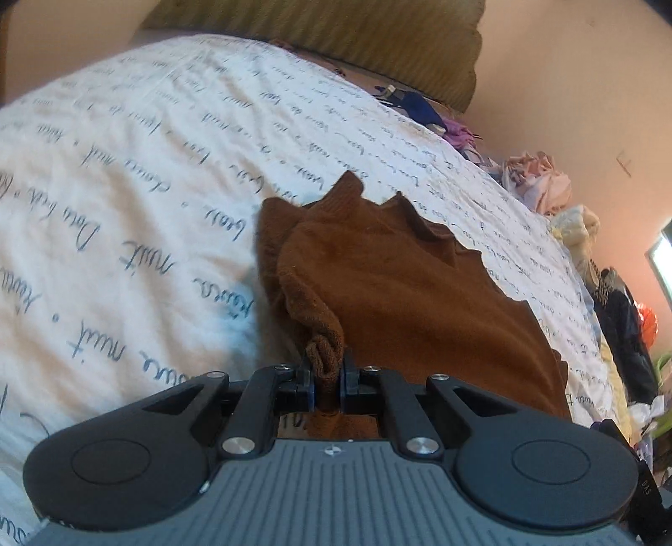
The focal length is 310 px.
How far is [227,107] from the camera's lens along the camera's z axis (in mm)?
315

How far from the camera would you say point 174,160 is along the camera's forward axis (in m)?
0.232

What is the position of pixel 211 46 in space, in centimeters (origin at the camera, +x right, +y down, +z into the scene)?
(-22.4, -43.9, 43.3)

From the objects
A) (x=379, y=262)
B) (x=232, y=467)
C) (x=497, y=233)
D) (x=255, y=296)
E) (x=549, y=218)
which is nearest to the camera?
(x=232, y=467)

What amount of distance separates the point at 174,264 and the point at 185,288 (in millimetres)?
19

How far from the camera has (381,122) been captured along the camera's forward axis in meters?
0.539

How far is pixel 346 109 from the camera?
19.18 inches

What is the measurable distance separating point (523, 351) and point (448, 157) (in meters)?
0.459

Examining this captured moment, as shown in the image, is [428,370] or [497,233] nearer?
[428,370]

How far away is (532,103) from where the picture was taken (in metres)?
1.622

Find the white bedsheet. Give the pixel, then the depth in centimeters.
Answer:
[146, 168], 20.8 centimeters

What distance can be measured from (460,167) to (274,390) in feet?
2.165

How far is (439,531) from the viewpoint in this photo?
1.47 inches

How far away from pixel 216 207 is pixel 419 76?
5.316 ft

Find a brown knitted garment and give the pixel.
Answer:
(398, 285)

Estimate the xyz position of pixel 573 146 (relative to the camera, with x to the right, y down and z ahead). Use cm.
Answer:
(165.9, -91.7, 151.0)

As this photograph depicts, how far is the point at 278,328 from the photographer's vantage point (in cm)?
20.5

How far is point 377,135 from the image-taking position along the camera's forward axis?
0.505 metres

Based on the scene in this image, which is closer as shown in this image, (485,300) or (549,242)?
(485,300)
